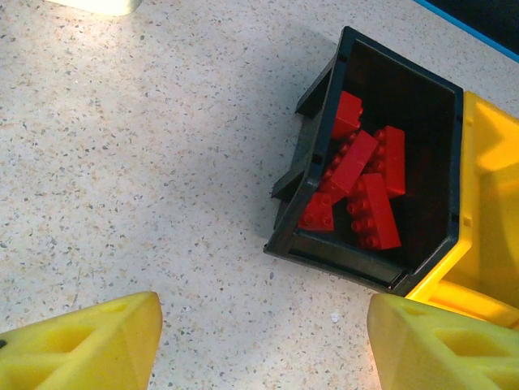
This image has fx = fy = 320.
[request] If the fingertips moved straight toward the yellow bin at (x=491, y=203) and could travel 200 mm, would they fall short of it?
a) Yes
b) No
[reply] a)
[request] The gripper should back off from the black bin at (x=381, y=162); which way should it move sideways?
a) left
b) right
[reply] a)
